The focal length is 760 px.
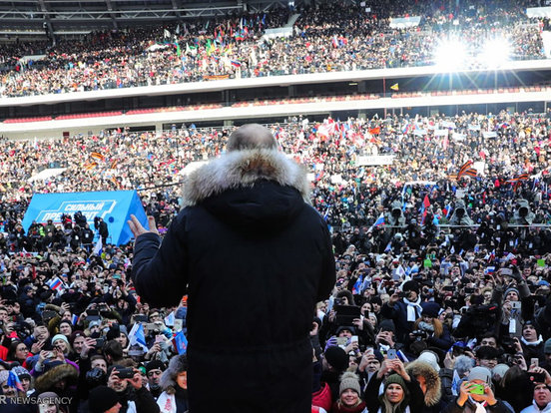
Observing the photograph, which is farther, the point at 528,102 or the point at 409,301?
the point at 528,102

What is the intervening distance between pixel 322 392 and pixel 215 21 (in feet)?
179

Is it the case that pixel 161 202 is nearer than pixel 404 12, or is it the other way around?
pixel 161 202

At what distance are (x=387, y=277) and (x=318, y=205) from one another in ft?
48.8

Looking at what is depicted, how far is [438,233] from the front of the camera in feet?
70.2

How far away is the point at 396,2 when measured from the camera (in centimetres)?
5282

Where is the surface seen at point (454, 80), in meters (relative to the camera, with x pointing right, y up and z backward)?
(11.08, 7.81, -47.34)

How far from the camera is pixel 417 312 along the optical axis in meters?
9.54

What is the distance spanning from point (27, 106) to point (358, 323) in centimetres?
5459

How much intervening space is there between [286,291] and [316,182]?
33.1m

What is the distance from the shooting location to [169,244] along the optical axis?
2702mm

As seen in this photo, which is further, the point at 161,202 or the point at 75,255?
the point at 161,202

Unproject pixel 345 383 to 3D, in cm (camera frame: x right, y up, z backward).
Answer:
(48, -120, -520)

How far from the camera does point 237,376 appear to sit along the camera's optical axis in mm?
2626

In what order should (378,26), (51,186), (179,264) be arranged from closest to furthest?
(179,264) < (51,186) < (378,26)

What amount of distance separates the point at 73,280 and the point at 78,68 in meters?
44.0

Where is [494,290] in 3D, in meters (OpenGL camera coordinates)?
(2.96, -1.14, -10.34)

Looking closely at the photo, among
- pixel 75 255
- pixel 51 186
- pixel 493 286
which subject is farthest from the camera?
pixel 51 186

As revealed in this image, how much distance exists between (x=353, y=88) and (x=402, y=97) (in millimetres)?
3520

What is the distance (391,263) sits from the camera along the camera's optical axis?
16270 millimetres

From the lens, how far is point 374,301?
10159 millimetres

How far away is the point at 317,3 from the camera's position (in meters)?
56.8

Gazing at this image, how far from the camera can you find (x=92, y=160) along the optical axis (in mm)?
45665
